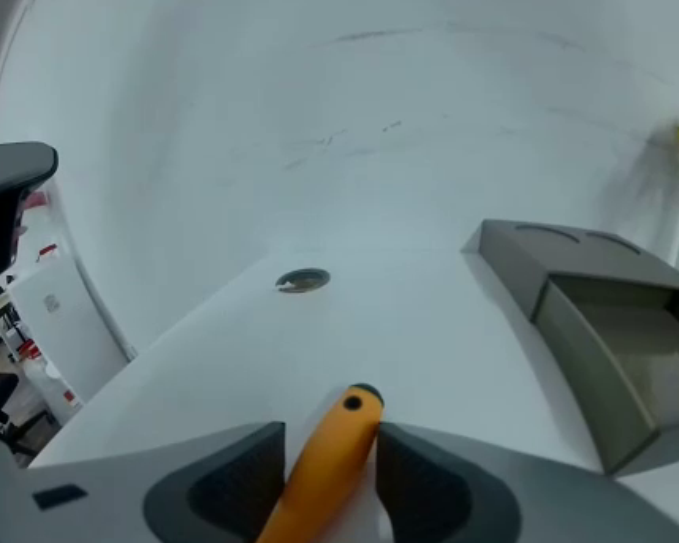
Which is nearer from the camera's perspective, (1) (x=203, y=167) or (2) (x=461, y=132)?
(2) (x=461, y=132)

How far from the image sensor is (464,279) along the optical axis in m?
0.259

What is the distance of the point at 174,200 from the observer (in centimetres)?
41.6

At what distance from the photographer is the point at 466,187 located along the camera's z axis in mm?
297

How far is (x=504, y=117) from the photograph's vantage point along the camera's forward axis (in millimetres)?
250

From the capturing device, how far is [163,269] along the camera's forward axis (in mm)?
504

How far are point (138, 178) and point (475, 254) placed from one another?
66.0cm

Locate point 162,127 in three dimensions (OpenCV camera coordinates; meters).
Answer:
(-0.323, -0.282, 0.359)

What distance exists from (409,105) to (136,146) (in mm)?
518

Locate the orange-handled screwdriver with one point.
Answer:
(315,493)

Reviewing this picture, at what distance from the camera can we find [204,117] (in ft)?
1.110

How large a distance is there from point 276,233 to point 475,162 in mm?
312

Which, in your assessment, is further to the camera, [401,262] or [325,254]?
[325,254]

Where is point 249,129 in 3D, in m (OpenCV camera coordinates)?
(-0.134, -0.221, 0.333)

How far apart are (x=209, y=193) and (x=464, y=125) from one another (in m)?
0.408

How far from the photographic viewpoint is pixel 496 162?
274 mm

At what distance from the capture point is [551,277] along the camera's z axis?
0.511 feet

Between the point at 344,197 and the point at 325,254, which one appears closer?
the point at 344,197
